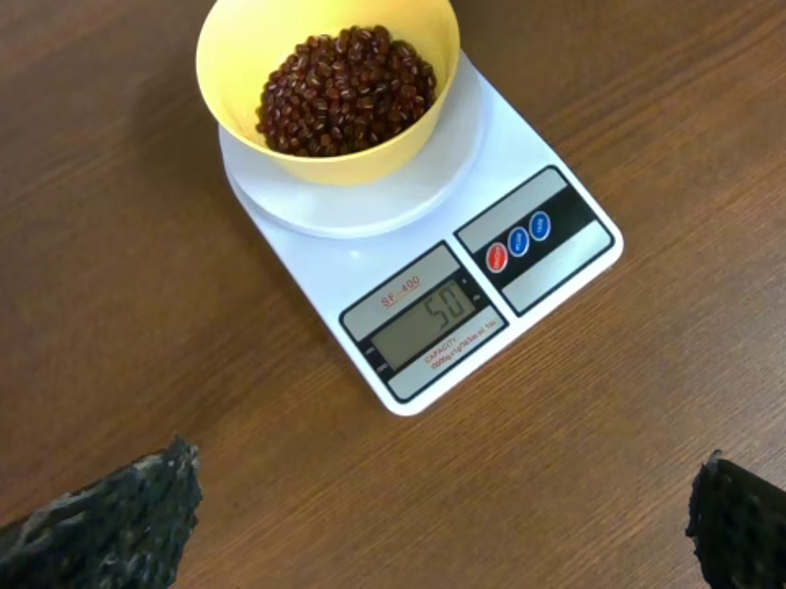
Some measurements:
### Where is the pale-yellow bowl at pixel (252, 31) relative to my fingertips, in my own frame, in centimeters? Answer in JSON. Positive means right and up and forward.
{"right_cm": -10.1, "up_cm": 7.5, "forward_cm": 22.7}

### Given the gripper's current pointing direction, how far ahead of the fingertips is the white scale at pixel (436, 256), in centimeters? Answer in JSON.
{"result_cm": 18.6}

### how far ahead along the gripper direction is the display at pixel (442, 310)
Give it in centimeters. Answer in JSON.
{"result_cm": 17.0}

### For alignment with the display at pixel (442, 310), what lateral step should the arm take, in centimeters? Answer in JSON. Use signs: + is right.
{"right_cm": -0.5}

